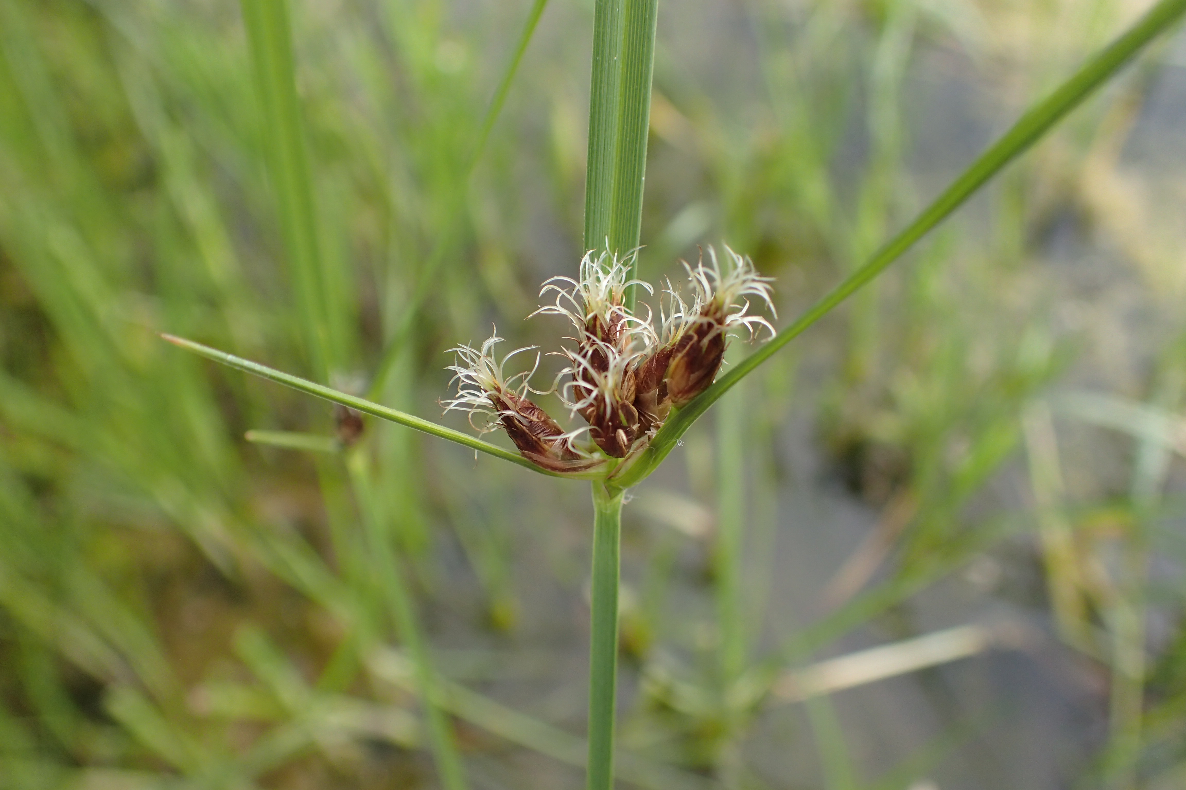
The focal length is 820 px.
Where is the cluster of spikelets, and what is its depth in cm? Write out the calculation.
Location: (613, 359)
Endpoints: (478, 428), (770, 281)
Size in the image = sqrt((770 - 478)**2 + (428 - 281)**2) = 327 px
Actual size ~ 2.7 cm
Depth = focal length * actual size / size in the image = 820 * 2.7 / 327 = 6.8 cm
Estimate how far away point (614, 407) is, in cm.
6.5
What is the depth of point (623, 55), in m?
0.066
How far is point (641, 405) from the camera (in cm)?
6.7
